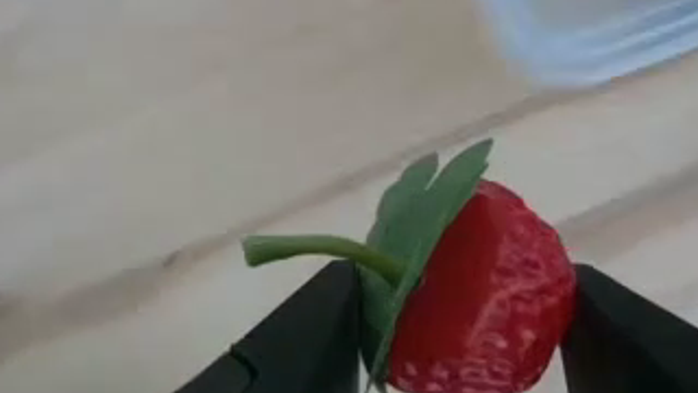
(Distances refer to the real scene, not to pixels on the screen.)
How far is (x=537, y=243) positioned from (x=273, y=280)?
5.92 inches

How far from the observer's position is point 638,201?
0.796 feet

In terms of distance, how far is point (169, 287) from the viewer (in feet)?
0.766

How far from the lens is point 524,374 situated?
95mm

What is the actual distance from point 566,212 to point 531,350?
156mm

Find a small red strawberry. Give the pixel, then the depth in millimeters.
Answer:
(478, 298), 93 millimeters

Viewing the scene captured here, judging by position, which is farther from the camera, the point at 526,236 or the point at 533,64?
the point at 533,64

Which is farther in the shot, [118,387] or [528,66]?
[118,387]

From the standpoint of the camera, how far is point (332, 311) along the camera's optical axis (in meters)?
0.087

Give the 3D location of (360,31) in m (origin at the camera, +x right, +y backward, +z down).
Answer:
(0.004, -0.211, -0.049)

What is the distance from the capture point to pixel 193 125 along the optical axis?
0.216 meters

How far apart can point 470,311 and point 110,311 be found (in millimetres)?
170

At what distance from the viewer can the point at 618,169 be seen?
9.34 inches

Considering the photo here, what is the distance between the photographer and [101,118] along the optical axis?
21.2cm

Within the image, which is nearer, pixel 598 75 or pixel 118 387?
pixel 598 75

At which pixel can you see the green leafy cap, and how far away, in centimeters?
(406, 225), 10.5 centimeters

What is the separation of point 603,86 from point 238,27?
118mm

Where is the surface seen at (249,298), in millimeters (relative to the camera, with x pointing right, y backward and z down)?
(-32, -238, 33)

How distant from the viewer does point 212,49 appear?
0.684 feet
